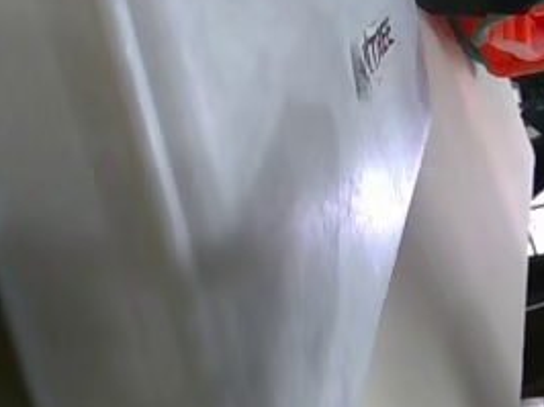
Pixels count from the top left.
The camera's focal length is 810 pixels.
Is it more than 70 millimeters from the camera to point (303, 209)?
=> yes
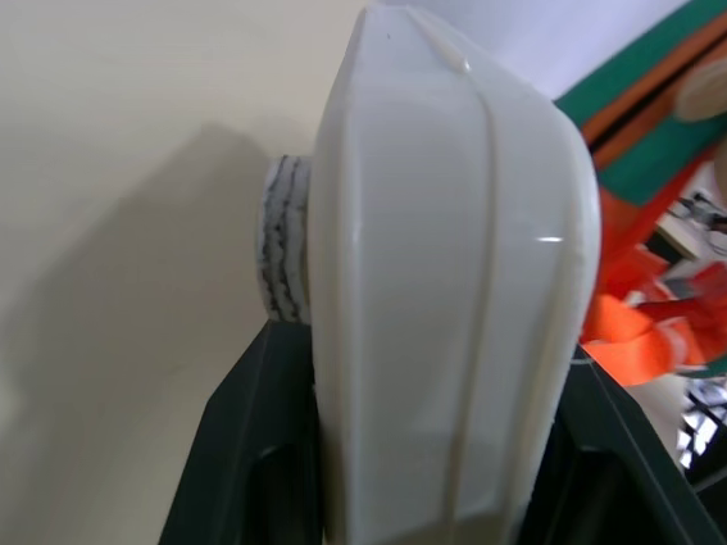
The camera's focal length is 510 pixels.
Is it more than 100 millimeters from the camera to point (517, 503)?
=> no
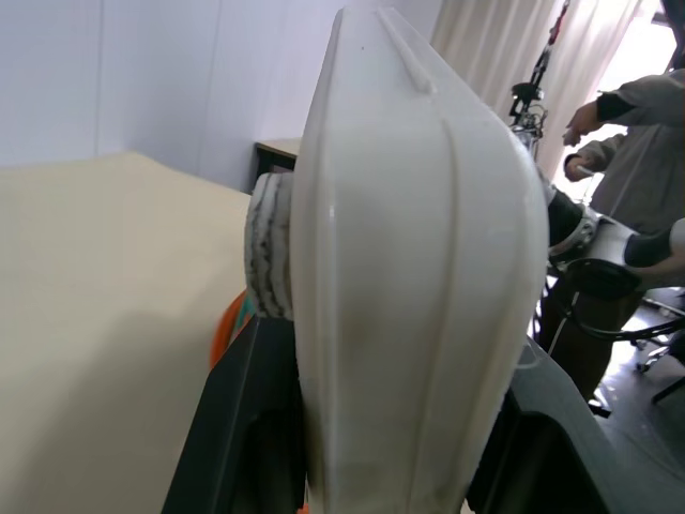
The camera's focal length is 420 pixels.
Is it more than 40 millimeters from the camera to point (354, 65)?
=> yes
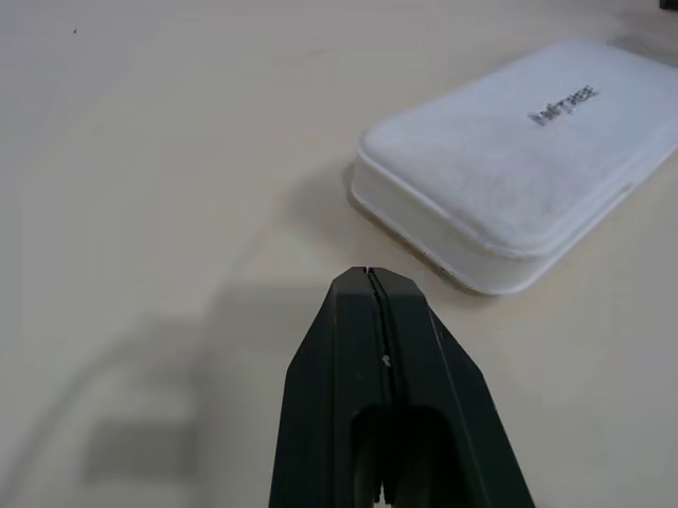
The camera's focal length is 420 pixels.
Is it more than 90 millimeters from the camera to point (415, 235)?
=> yes
